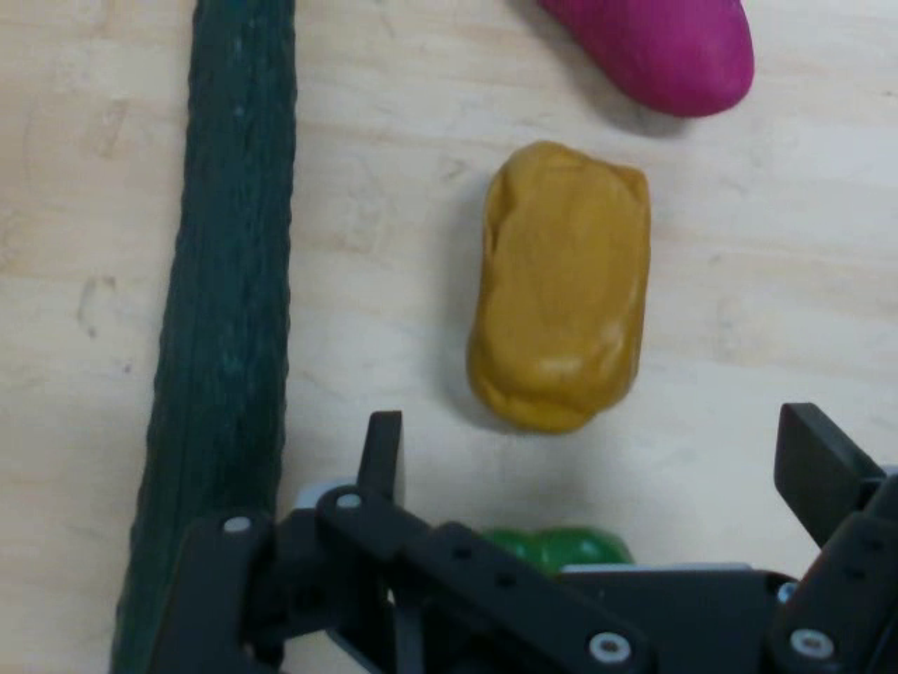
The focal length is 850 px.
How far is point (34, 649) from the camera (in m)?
0.263
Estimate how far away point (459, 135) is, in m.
0.294
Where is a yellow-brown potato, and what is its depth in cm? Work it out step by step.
Position in the image: (561, 288)
Endpoints: (544, 431), (578, 152)
Size in the image = sqrt((578 - 544)^2 + (431 - 152)^2) = 281 px
Actual size: about 8.6 cm
Depth = focal length * actual size / size in the image = 850 * 8.6 / 281 = 26.0 cm
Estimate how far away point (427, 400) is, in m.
0.280
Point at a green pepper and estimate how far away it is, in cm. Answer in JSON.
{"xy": [554, 545], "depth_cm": 22.2}
